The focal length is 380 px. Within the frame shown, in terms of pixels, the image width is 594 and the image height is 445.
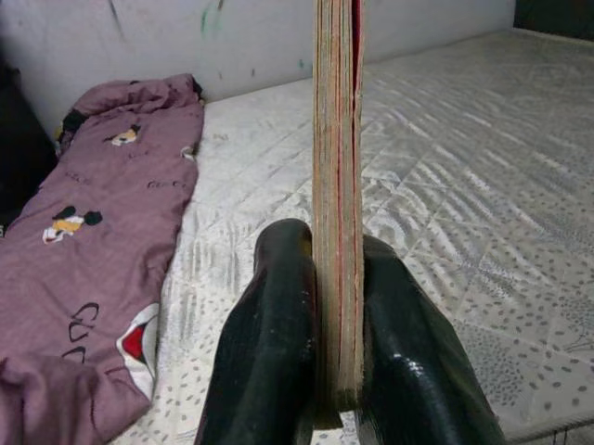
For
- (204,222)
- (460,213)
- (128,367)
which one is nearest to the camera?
(128,367)

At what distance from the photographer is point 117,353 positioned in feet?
1.653

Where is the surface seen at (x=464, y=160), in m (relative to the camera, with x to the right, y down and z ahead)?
(0.347, -0.125, 0.777)

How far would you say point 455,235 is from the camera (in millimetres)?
602

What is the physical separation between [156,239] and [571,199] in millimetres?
729

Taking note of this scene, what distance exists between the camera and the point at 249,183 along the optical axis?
87.8 centimetres

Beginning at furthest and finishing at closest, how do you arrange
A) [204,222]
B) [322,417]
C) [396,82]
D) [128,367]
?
[396,82], [204,222], [128,367], [322,417]

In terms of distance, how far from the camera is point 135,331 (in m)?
0.529

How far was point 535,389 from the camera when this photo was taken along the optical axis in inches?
15.53

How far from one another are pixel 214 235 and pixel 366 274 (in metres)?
0.686

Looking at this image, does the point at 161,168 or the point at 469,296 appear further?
the point at 161,168

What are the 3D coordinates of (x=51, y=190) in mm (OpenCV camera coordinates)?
(-645, -80, 988)

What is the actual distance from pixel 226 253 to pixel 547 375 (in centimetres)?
49.7

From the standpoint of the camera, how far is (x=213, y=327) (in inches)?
21.74

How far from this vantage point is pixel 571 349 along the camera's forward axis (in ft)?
1.382

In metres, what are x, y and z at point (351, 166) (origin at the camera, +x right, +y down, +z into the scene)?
(0.011, -0.011, 0.075)

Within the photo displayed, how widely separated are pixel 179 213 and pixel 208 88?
0.810 meters

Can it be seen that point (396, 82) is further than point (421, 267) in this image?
Yes

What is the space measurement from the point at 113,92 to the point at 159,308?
1.027 metres

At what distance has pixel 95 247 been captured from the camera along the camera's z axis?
73.5cm

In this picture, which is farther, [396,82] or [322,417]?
[396,82]

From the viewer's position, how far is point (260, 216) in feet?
2.486

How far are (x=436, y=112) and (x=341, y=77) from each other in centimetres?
101.5
